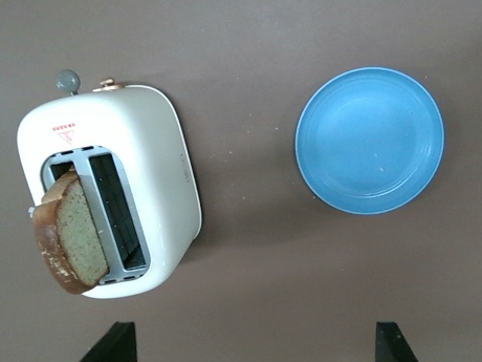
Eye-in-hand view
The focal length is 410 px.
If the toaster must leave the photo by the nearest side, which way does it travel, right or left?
left

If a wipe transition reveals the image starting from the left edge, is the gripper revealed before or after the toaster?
after

